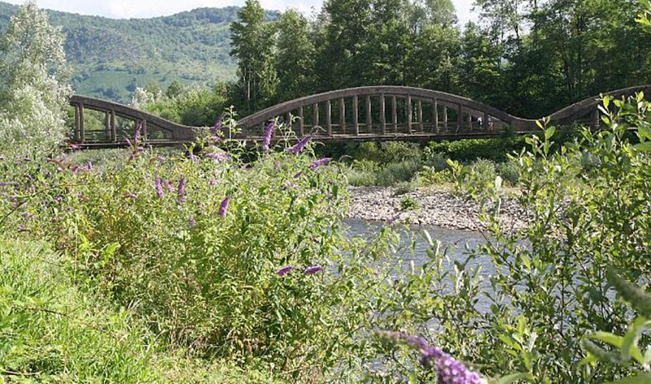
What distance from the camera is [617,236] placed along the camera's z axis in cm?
288

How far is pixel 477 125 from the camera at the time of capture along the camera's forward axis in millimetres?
37781

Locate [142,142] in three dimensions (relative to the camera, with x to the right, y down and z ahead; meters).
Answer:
(-1.59, -0.43, 6.43)

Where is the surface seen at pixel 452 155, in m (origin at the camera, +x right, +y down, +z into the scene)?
(5.71, -1.62, 33.06)

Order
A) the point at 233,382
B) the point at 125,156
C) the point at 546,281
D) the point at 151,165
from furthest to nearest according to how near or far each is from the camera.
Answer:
the point at 125,156 → the point at 151,165 → the point at 233,382 → the point at 546,281

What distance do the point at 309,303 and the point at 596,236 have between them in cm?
188

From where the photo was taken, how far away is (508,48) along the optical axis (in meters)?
39.6

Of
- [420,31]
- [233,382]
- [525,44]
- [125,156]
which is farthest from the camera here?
[420,31]

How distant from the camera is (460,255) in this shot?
10680mm

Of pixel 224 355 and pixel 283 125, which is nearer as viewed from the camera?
pixel 224 355

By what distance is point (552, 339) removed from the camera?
111 inches

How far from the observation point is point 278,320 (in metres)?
4.33

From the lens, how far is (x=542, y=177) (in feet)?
11.0

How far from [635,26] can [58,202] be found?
29543 millimetres

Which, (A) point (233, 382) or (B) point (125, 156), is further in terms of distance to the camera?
(B) point (125, 156)

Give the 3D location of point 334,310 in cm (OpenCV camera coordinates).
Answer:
(6, 72, 448)

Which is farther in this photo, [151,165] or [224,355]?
[151,165]

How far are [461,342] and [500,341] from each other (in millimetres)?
163

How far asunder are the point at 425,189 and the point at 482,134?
32.2 feet

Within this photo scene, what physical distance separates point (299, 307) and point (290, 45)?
4519cm

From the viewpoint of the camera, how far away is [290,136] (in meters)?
5.46

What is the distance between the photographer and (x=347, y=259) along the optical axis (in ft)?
15.1

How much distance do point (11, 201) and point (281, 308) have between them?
2.29 metres
